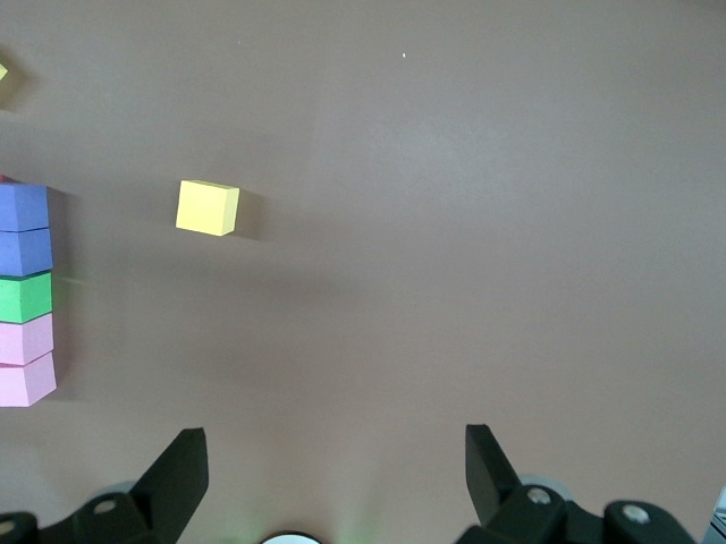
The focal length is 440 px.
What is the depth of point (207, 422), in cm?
69.8
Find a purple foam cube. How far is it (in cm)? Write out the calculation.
Pixel: (24, 203)
Edges: (24, 184), (24, 230)
Size in pixels = 230 - 184 = 46 px
Physical size ~ 6.2 cm
Depth = focal length * physical size / size in pixels = 440 * 6.2 / 46 = 59.3 cm
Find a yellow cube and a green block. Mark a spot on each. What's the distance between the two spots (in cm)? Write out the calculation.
Yellow cube: pixel (208, 204), depth ~ 56.7 cm
Green block: pixel (26, 299), depth ~ 60.6 cm
Offset across the image ~ 29.7 cm
Depth offset = 60.6 - 56.7 = 3.9 cm
Total distance = sqrt(offset across the image**2 + depth offset**2) = sqrt(29.7**2 + 3.9**2) = 30.0 cm
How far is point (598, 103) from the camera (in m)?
0.598
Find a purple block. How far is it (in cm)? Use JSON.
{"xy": [28, 340], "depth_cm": 61.8}
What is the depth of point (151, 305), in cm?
65.8
